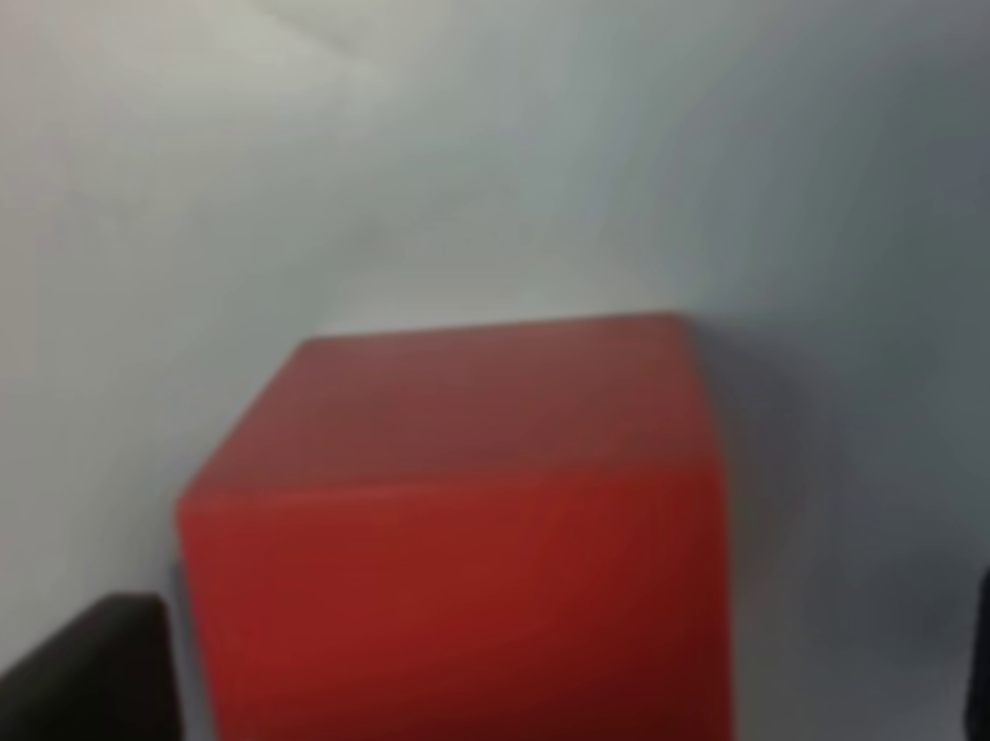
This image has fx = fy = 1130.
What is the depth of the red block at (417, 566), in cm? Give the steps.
Actual size ≈ 4.1 cm
Endpoints: (187, 575), (724, 556)
Apparent size = sqrt((724 - 187)^2 + (575 - 556)^2) = 537 px
Depth = focal length * actual size / apparent size = 1130 * 4.1 / 537 = 8.6 cm
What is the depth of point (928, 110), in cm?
11.7
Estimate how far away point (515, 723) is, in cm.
9.1
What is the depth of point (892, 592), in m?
0.134
